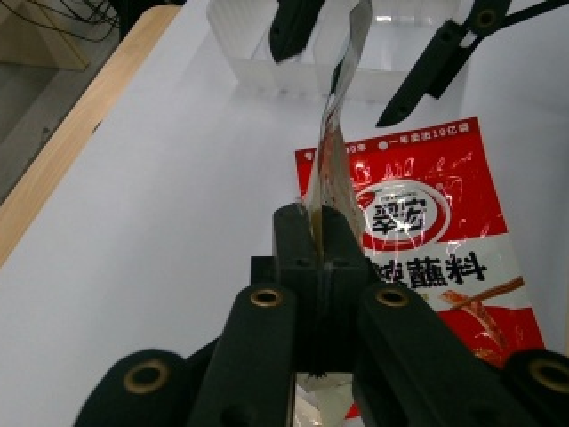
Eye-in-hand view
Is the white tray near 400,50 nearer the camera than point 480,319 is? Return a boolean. false
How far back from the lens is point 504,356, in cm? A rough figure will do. approx. 25 cm
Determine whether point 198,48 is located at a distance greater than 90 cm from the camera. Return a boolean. false
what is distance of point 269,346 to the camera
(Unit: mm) approx. 60 mm
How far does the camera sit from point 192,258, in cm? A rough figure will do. approx. 35 cm
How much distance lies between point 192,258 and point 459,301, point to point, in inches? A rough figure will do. approx. 9 in
